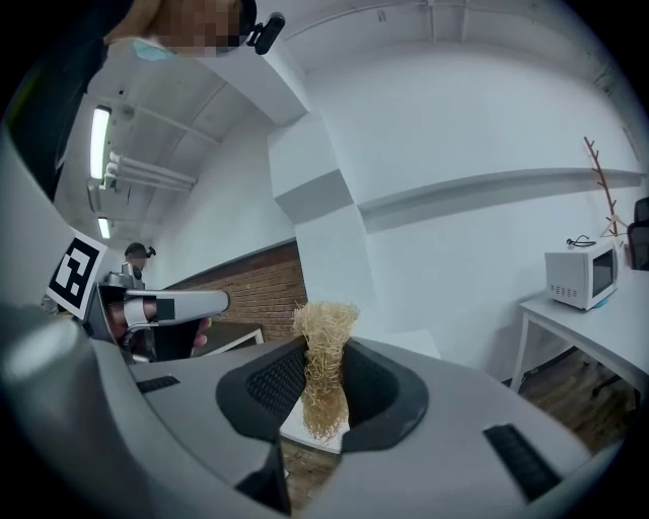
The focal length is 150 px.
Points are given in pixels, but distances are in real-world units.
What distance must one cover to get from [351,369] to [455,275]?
0.977m

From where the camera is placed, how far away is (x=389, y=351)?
78 mm

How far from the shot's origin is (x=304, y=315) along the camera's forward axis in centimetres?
10.5

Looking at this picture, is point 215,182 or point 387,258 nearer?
point 387,258

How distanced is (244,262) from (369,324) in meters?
1.232

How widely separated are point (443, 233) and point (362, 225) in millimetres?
489

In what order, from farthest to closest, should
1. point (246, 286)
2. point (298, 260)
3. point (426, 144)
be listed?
point (246, 286) → point (298, 260) → point (426, 144)

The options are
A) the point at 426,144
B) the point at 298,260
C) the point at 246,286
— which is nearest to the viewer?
the point at 426,144

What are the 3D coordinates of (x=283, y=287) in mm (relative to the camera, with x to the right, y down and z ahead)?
(-337, 231, 1203)

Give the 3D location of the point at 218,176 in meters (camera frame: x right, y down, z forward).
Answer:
(-1.210, -0.934, 1.411)

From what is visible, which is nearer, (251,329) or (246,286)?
(251,329)

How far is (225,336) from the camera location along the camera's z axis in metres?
1.120

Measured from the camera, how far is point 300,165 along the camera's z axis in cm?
74.0

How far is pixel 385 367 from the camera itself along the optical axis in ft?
0.199

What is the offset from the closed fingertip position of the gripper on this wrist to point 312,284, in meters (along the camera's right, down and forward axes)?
(-0.064, 0.096, 0.779)

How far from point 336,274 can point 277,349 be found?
2.465 ft

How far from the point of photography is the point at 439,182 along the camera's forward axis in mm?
634

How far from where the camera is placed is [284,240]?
1.039 m

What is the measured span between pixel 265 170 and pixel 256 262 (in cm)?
79.8

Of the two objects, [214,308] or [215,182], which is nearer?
[214,308]

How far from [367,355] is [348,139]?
1.105 metres

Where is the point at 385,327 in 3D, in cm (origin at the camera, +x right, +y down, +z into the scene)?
(38.3, 43.6, 88.0)

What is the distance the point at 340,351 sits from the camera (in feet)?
0.311

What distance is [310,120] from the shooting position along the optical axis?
2.368ft

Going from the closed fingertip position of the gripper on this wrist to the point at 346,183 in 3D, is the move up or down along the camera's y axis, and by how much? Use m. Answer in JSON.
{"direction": "up", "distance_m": 0.425}

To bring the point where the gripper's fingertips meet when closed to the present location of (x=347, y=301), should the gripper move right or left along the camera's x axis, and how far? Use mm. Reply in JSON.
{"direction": "right", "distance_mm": 127}

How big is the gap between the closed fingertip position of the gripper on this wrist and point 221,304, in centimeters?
11.2
